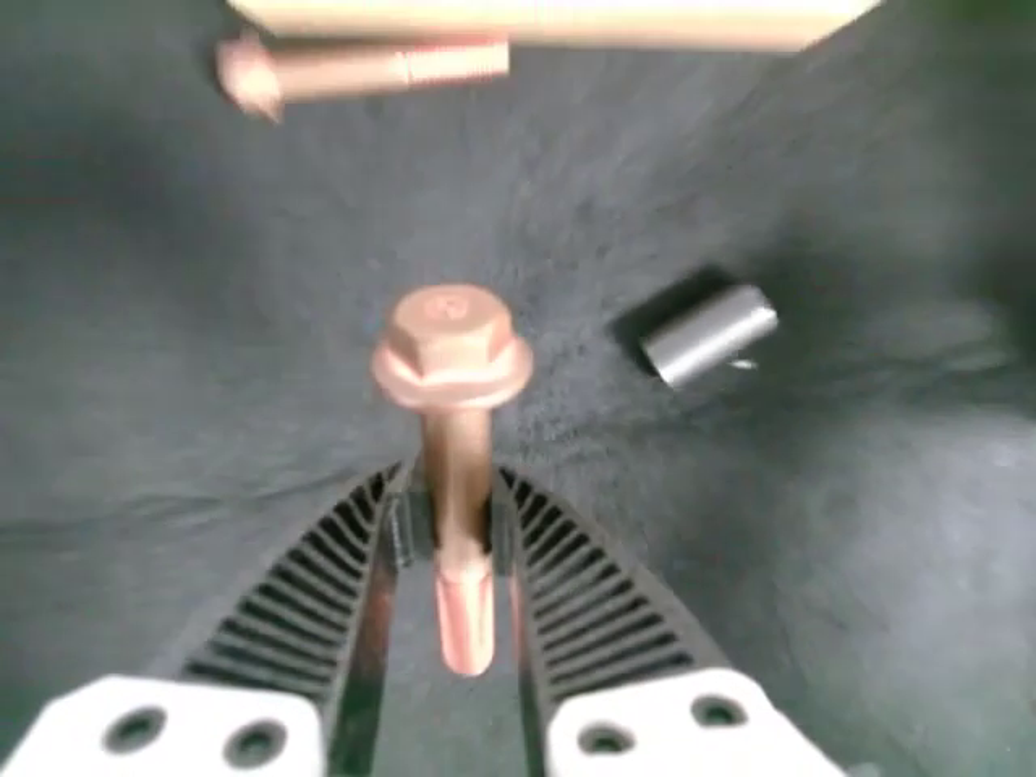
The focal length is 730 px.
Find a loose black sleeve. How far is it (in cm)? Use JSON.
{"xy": [704, 331], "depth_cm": 19.9}
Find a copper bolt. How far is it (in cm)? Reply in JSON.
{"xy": [450, 361], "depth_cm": 10.4}
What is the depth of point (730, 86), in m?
0.186
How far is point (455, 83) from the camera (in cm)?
18.6
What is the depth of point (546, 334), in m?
0.208
